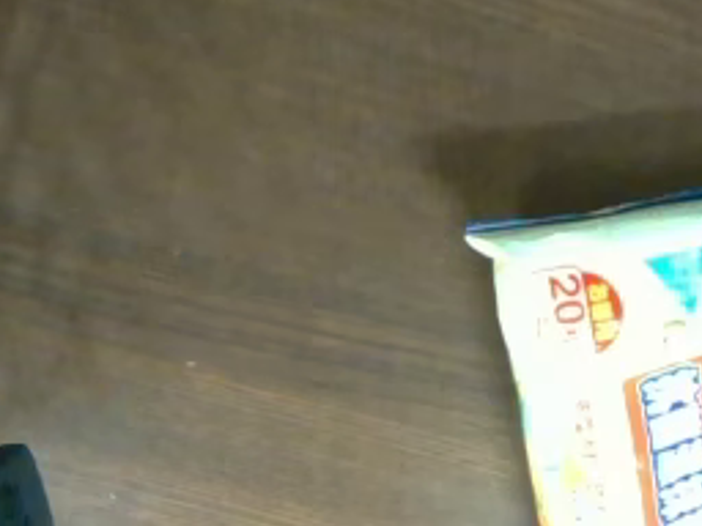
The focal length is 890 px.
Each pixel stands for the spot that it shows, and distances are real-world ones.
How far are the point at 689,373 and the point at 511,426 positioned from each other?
0.268 ft

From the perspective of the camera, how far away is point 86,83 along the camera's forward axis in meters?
0.380

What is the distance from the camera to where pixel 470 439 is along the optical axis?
38.8cm

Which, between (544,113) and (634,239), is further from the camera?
(544,113)

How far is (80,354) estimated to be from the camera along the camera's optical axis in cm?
39.4

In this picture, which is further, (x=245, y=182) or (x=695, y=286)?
(x=245, y=182)

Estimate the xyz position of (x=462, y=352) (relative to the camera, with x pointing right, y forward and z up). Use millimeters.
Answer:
(48, 383, -38)

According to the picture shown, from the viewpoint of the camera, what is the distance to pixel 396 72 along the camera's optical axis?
1.214 ft

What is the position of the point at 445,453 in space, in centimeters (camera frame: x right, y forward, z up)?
(4.2, 38.9, -8.1)

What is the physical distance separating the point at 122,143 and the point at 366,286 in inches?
4.57

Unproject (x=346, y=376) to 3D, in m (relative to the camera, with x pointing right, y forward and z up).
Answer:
(0.000, 0.388, -0.047)

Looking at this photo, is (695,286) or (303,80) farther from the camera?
(303,80)

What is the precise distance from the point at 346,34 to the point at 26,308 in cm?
17.4

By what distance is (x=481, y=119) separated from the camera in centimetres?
37.0

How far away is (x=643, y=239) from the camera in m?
0.334

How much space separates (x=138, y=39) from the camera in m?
0.376

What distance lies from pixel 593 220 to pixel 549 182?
0.039 meters

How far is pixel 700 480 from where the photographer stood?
350 millimetres

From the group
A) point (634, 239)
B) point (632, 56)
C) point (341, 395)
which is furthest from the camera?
point (341, 395)

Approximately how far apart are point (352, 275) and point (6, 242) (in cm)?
14.1

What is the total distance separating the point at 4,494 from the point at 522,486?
0.321 meters

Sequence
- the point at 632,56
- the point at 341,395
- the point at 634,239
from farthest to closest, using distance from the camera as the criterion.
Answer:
the point at 341,395 > the point at 632,56 > the point at 634,239

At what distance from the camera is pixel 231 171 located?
1.247 ft
